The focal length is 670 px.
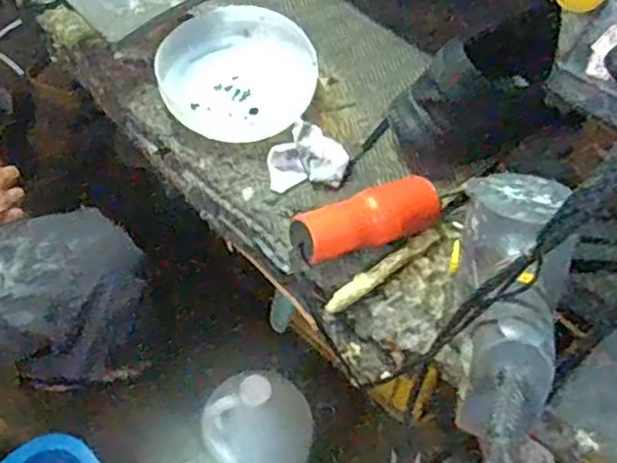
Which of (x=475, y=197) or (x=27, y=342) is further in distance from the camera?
(x=27, y=342)

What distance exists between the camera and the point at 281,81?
657 mm

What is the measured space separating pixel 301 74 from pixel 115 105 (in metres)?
0.200

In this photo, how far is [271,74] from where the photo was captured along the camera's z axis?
66.3cm

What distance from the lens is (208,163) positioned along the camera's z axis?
62.8 centimetres

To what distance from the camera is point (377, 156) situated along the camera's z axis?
0.648 metres

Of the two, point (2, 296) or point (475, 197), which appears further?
point (2, 296)

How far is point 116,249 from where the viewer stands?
2.366ft

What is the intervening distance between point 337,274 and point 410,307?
6.8 cm

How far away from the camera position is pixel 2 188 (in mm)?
697

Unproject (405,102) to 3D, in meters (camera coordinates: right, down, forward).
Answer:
(0.081, -0.111, 0.604)

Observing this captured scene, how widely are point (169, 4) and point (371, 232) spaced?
0.300 meters

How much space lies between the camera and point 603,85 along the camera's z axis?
0.344m

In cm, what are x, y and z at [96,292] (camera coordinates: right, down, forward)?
(-22.7, 6.5, 69.2)

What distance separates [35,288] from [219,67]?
0.290 metres

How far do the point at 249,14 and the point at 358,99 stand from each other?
0.455 feet

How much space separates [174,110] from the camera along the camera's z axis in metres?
0.633

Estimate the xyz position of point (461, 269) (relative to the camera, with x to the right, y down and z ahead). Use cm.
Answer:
(10.8, 2.8, 51.4)

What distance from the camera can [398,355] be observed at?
21.35 inches

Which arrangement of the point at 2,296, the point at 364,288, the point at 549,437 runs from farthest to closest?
1. the point at 2,296
2. the point at 364,288
3. the point at 549,437

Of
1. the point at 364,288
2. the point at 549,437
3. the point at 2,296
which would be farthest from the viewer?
the point at 2,296
